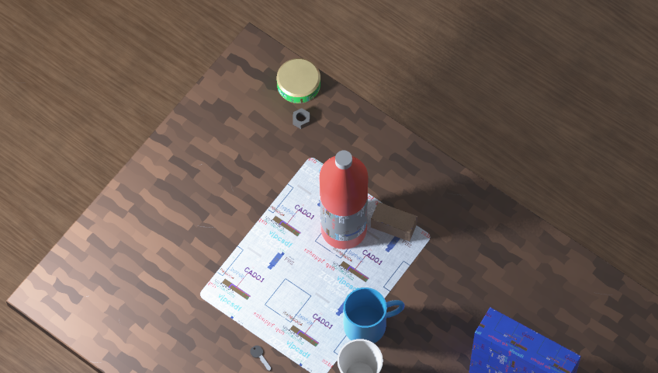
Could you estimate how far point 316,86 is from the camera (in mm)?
4312

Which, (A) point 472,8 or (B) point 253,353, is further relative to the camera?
(A) point 472,8

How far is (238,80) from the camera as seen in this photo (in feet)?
14.29

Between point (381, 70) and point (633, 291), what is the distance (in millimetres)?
1267

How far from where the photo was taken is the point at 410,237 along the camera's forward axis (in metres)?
4.21

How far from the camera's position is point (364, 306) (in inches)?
163.51

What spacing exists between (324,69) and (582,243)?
73.8cm

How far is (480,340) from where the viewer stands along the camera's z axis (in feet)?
12.90

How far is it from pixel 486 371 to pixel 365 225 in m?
0.36

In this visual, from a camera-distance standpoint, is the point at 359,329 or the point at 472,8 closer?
the point at 359,329

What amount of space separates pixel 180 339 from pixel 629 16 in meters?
1.69

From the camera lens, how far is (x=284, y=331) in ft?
13.58

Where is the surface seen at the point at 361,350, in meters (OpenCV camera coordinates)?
(0.059, 0.300, 4.070)

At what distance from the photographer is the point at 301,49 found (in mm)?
5280

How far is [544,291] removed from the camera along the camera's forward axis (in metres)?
4.17

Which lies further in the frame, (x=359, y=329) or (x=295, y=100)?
(x=295, y=100)

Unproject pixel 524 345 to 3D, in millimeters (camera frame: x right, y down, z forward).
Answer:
(342, 278, 3904)
